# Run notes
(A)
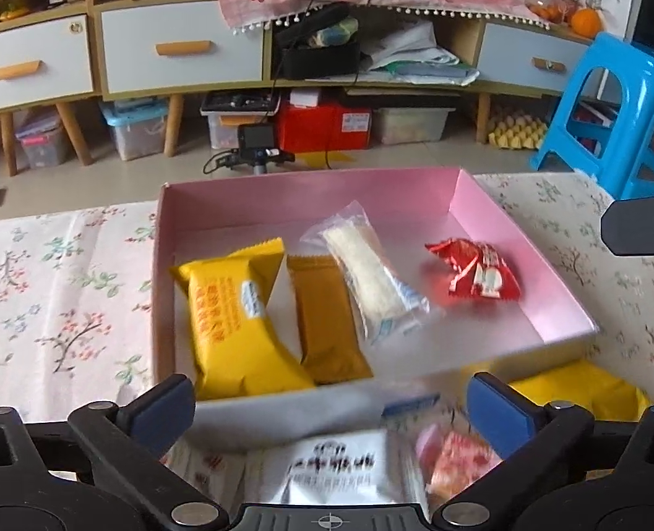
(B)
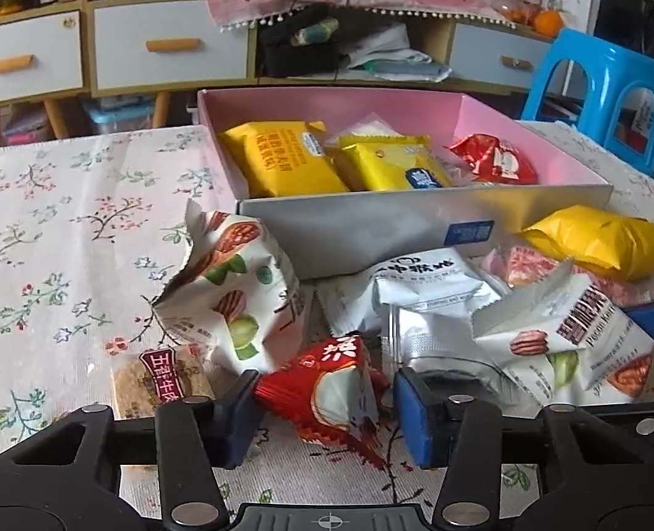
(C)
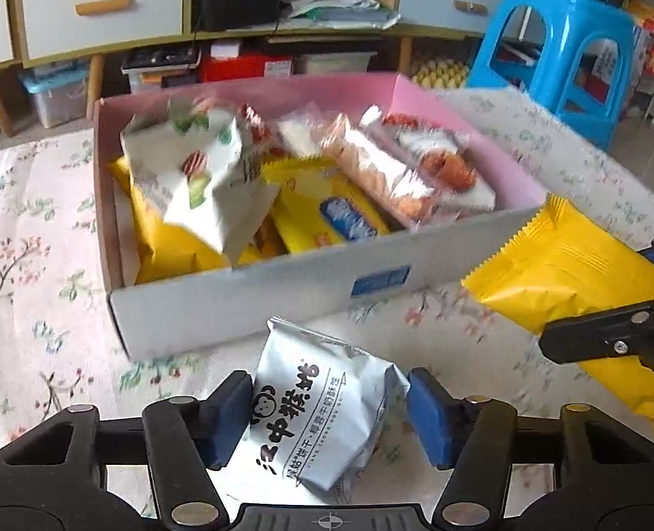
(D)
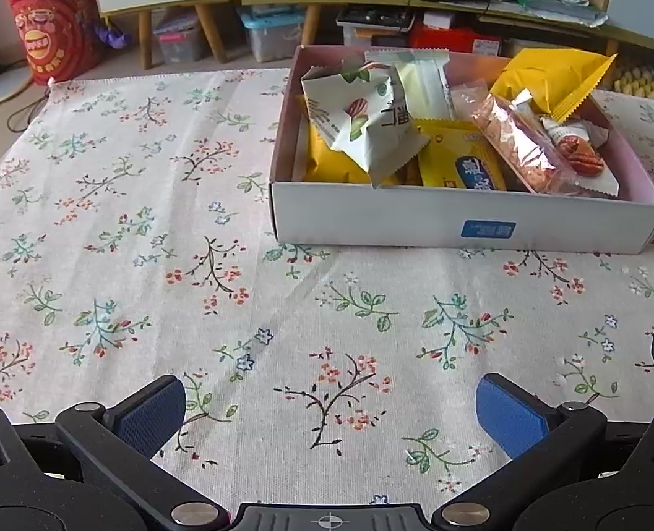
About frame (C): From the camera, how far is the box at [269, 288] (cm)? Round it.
Depth: 20 cm.
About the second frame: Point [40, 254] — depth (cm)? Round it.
Around 23 cm.
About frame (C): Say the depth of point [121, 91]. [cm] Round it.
Roughly 102 cm from the viewpoint.
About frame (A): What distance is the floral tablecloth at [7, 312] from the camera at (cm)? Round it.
It's roughly 28 cm from the lens.
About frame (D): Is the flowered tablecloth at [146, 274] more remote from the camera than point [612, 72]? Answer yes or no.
No.
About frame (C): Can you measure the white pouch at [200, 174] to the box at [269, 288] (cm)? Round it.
Straight line: 6 cm.
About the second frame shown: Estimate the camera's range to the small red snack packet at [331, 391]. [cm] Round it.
Maybe 13 cm.
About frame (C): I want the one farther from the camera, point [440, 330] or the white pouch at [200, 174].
Point [440, 330], it's more distant.
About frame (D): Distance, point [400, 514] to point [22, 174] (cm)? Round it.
Best guess: 42 cm.
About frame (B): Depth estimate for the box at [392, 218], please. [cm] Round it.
Roughly 22 cm.
